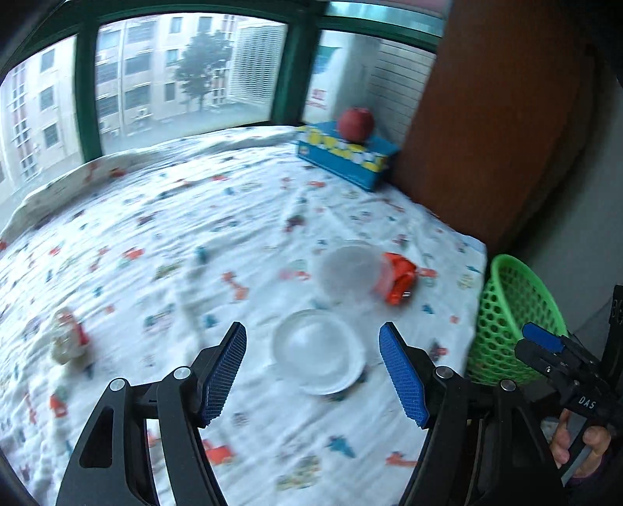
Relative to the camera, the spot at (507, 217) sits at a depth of 37 cm.
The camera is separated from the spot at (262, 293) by 28 cm.
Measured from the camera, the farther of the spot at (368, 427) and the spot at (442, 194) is the spot at (442, 194).
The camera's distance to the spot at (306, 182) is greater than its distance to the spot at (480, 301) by 14 cm.
